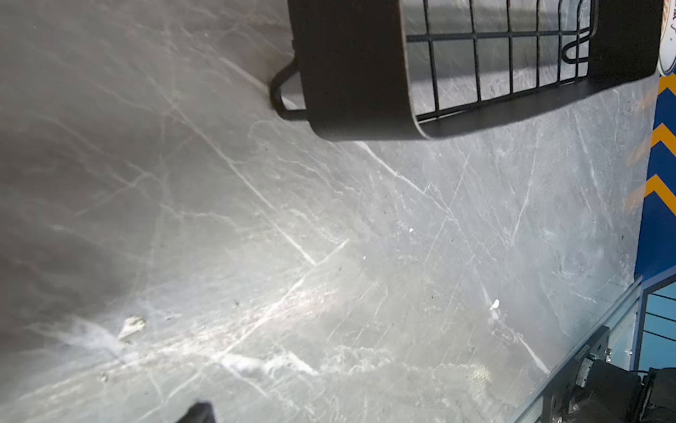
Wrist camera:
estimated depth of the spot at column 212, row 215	14.6 centimetres
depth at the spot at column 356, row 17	9.8 centimetres
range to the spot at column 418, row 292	22.3 centimetres
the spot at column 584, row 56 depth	28.5 centimetres
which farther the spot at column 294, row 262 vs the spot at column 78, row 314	The spot at column 294, row 262
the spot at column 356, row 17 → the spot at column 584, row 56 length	28.8 centimetres
